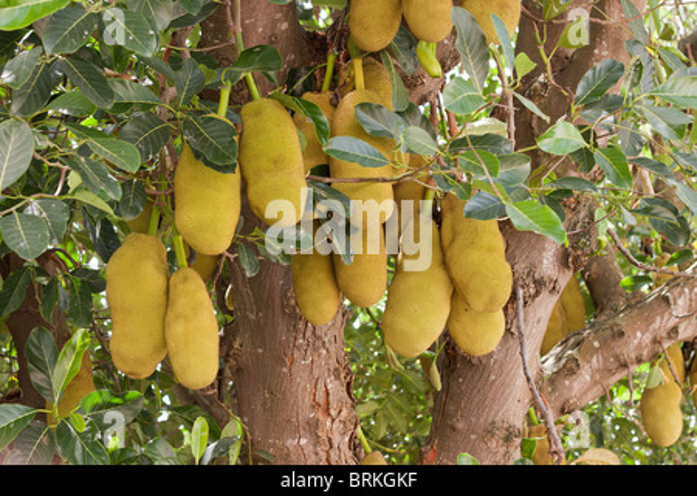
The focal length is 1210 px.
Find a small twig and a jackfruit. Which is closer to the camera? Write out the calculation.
Small twig: pixel (533, 389), depth ≈ 320.1 cm
Jackfruit: pixel (138, 304), depth ≈ 283.6 cm
Comparison: 283.6 < 320.1
Closer: jackfruit
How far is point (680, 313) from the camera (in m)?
4.142
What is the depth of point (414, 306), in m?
2.961
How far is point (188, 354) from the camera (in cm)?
274.2
